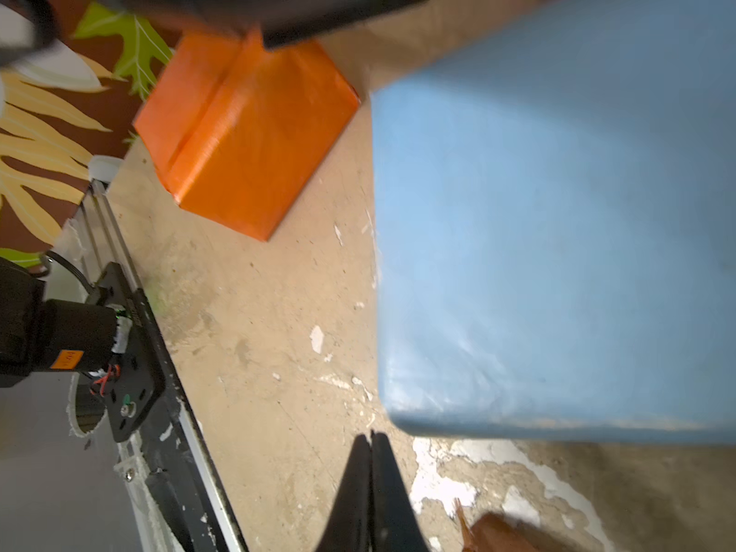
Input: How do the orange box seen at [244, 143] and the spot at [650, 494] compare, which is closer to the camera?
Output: spot at [650, 494]
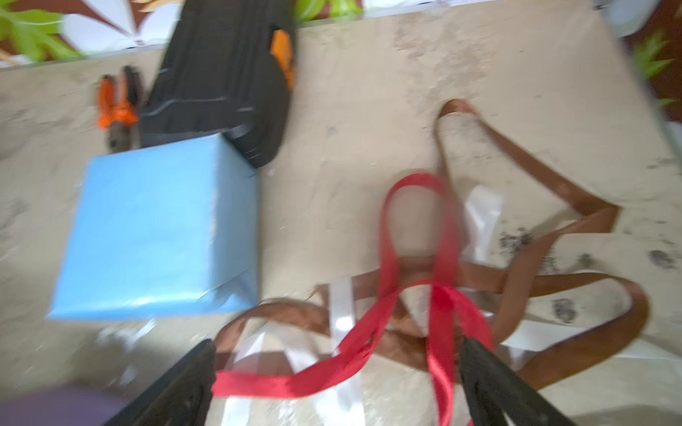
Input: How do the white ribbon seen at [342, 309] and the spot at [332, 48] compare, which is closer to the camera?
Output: white ribbon seen at [342, 309]
